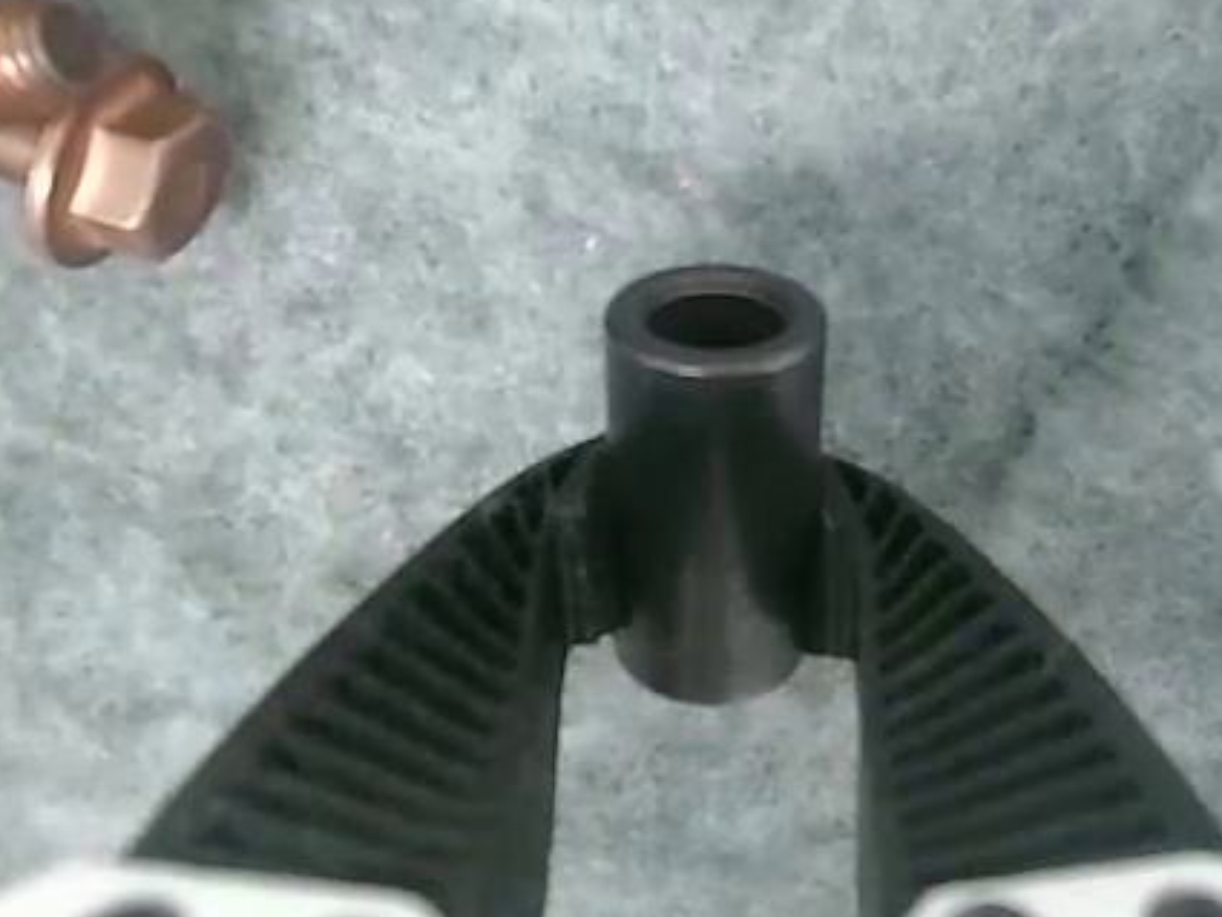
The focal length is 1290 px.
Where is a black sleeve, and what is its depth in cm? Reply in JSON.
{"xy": [717, 455], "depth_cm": 10.7}
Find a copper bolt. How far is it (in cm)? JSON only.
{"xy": [67, 139], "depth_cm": 11.1}
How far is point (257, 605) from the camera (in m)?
0.133
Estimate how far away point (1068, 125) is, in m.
0.133
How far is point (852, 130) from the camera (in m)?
0.132
